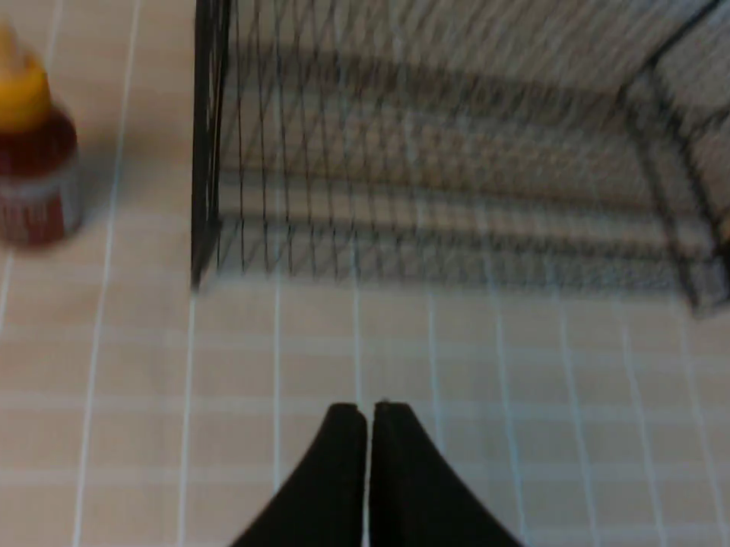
So how much further back is pixel (614, 265) than pixel (204, 334), then?
about 121 millimetres

Is pixel (298, 472) or is pixel (247, 390) the farther one from the camera?
pixel (247, 390)

Which one is less deep in the scene, pixel (267, 49) or pixel (285, 473)?
pixel (285, 473)

Estimate depth: pixel (628, 512).
about 432 millimetres

